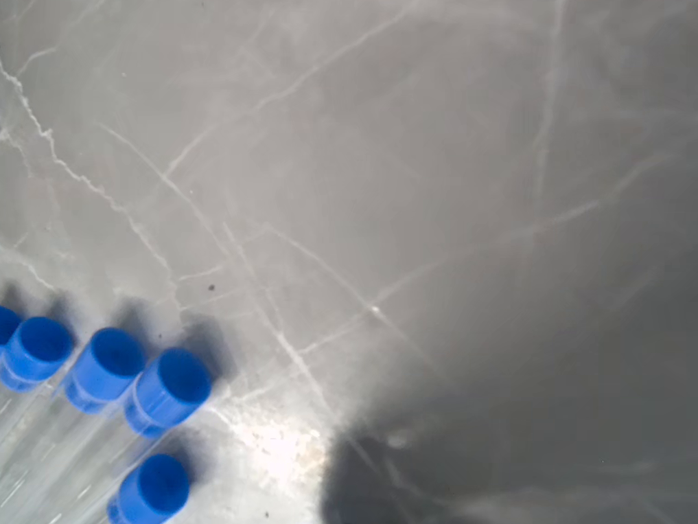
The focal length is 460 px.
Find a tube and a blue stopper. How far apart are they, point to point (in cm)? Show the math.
Tube: at (65, 433), depth ≈ 15.0 cm
Blue stopper: at (147, 502), depth ≈ 11.5 cm
Offset in the image plane ≈ 3.8 cm
Depth offset = 15.0 − 11.5 = 3.5 cm
Distance = √(offset in the image plane² + depth offset²) = √(3.8² + 3.5²) = 5.2 cm
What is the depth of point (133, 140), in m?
0.119
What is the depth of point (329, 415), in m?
0.104
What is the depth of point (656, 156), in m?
0.071
